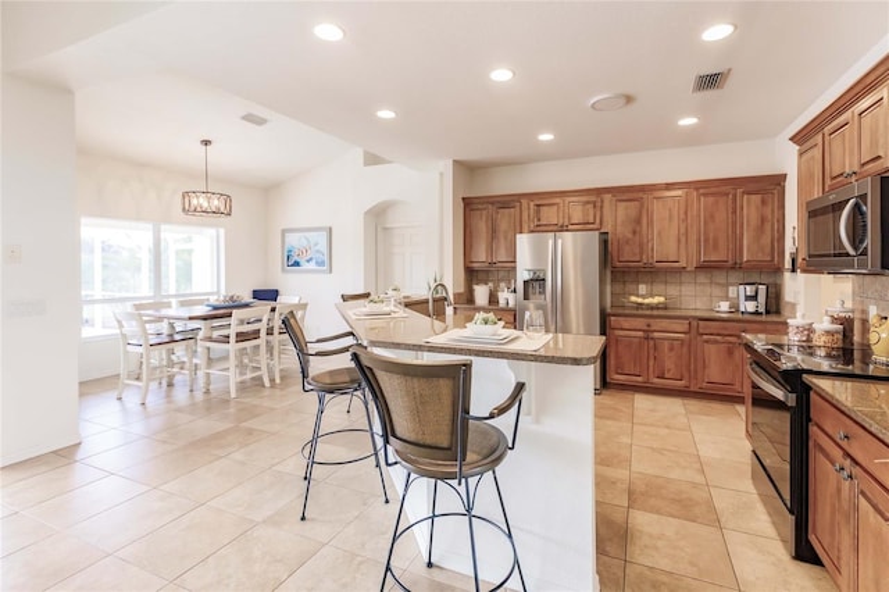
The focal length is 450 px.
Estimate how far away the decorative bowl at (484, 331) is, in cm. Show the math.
Opposite edges: (466, 329), (501, 329)
Real size ~ 15.5 cm
Apparent size = 501 - 466 = 35 px
Depth = focal length * real size / apparent size = 450 * 15.5 / 35 = 199.3 cm
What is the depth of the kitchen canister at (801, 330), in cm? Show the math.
Opposite edges: (800, 312), (800, 343)
Real size ~ 18.4 cm
Apparent size = 343 - 312 = 31 px
Depth = focal length * real size / apparent size = 450 * 18.4 / 31 = 267.1 cm
